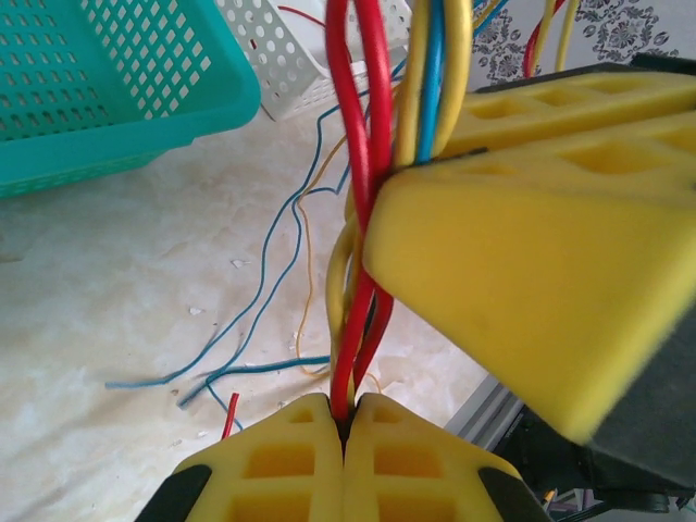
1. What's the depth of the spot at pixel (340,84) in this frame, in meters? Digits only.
0.058
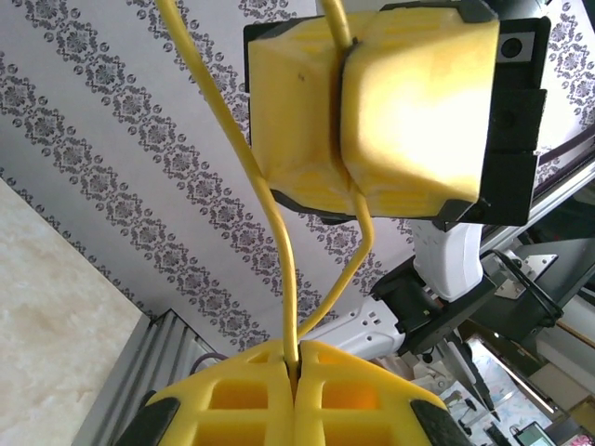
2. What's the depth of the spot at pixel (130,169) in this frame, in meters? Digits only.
0.623
